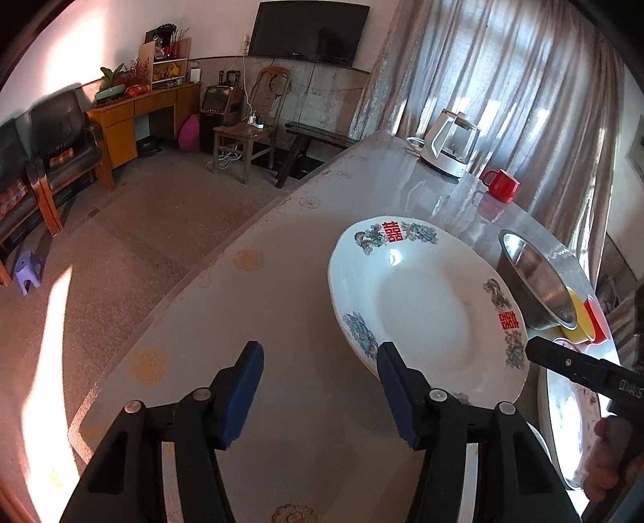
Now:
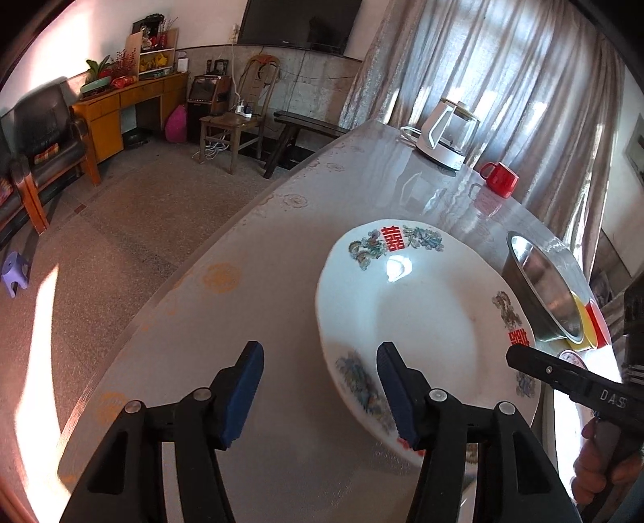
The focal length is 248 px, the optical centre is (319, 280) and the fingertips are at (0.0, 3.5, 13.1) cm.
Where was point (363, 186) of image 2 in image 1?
[372, 192]
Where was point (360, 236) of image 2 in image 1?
[364, 228]
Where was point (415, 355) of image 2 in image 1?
[411, 332]
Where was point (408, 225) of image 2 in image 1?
[406, 222]
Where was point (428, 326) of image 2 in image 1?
[424, 305]
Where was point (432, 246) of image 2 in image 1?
[427, 239]
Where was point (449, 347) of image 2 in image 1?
[442, 324]
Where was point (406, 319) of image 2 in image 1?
[404, 298]
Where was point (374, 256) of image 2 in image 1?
[375, 245]
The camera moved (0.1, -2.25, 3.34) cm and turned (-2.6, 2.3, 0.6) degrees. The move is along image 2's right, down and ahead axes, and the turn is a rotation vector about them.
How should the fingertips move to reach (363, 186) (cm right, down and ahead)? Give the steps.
In image 1: (372, 192)
Lens distortion: small
With the camera's turn undone = (372, 192) rotated by (2.6, -2.3, -0.6) degrees = (362, 179)
Shift in y = 179 - 186 = -7 px, too small to triangulate
Depth ≈ 30.1 cm
Right of the camera ≈ 5.7 cm
Down from the camera ≈ -12.3 cm
From the fingertips = (right, down, depth) - fingertips = (5.7, -12.3, 30.1) - (0.0, 3.5, 13.1) = (5.7, -15.8, 17.0) cm
If I closed now, would that point be between the fingertips? no
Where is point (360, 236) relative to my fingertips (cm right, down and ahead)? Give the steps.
In image 1: (364, 228)
Lens distortion: small
With the camera's turn undone = (364, 228) rotated by (2.6, -2.3, -0.6) degrees = (354, 216)
Shift in y = 216 - 236 = -20 px
Pixels from centre = 216 - 280 = -64 px
Depth = (focal length * move down - pixels from centre * move ahead) / shift = (248 * (-2.25) - (-64) * 3.34) / (-20) = (-558 - (-213.76)) / (-20) = -344.24 / (-20) = 17.2 cm
Right of the camera = (x - centre x) * depth / focal length = (360 - 319) * 17.2 / 248 = 2.8 cm
Down from the camera = (y - centre y) * depth / focal length = (236 - 280) * 17.2 / 248 = -3.1 cm
From the fingertips = (right, down, depth) - fingertips = (2.8, -3.1, 17.2) - (0.0, 3.5, 13.1) = (2.8, -6.6, 4.1) cm
If I closed now, would that point be between the fingertips? no
